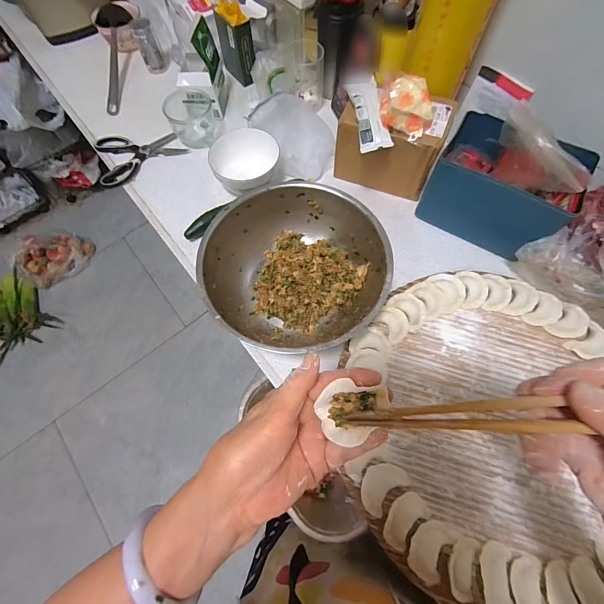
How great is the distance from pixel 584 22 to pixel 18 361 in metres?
1.88

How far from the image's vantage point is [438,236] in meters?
0.55

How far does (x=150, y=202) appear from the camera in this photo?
2.008 feet

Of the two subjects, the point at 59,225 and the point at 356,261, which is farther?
the point at 59,225

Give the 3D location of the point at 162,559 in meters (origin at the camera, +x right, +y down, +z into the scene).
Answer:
(-0.089, 0.164, 0.198)

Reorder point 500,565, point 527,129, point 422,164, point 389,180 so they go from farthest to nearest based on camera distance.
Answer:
point 389,180 → point 422,164 → point 527,129 → point 500,565

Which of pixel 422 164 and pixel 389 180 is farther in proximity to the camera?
pixel 389 180

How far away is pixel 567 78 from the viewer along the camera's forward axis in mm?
456

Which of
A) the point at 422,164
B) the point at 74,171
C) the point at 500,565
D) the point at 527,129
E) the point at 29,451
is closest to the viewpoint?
the point at 500,565

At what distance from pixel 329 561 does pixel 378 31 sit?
2.742ft

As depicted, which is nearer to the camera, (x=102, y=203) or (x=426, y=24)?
(x=426, y=24)

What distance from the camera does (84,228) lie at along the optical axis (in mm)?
1527

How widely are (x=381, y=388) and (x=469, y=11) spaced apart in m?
0.53

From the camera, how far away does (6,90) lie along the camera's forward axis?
102.2 cm

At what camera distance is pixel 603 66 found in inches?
16.47

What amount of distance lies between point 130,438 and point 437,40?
4.685ft

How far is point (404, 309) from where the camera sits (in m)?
0.47

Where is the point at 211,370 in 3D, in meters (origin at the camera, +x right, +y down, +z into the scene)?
(-0.363, 0.277, 1.257)

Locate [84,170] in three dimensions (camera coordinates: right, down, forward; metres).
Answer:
(-1.039, -0.628, 1.488)

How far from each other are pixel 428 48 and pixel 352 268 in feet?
1.17

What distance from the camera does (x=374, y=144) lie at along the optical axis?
0.48m

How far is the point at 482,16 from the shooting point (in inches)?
17.23
